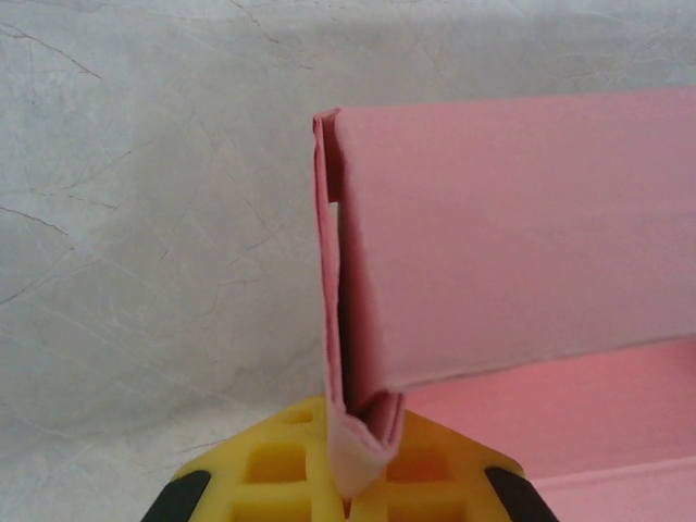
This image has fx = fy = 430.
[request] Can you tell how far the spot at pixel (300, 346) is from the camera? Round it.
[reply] 14 centimeters
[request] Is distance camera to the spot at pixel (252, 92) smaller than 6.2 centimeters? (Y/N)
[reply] N
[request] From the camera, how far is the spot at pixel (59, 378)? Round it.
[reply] 13 centimeters
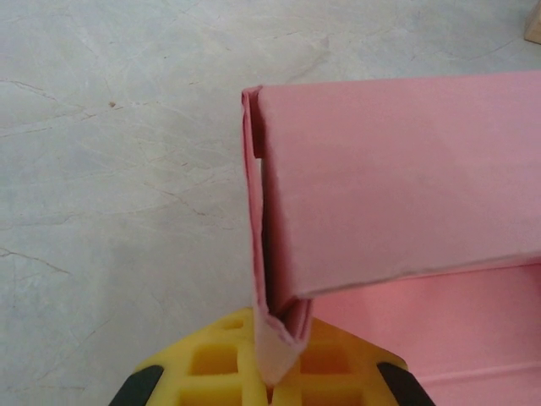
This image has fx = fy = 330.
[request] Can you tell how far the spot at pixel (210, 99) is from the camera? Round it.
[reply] 19 centimeters
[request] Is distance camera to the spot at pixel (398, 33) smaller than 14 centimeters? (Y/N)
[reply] N
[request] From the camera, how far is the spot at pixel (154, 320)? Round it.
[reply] 13 centimeters
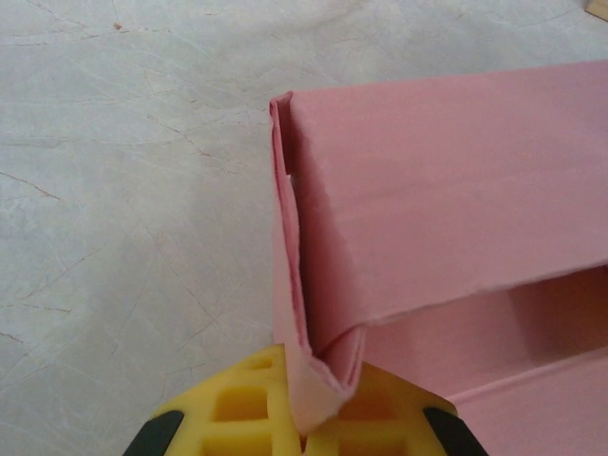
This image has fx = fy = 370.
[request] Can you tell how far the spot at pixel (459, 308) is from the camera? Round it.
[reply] 15 centimeters
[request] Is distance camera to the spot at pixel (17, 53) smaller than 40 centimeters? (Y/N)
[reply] Y
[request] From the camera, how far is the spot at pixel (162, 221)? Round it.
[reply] 15 centimeters
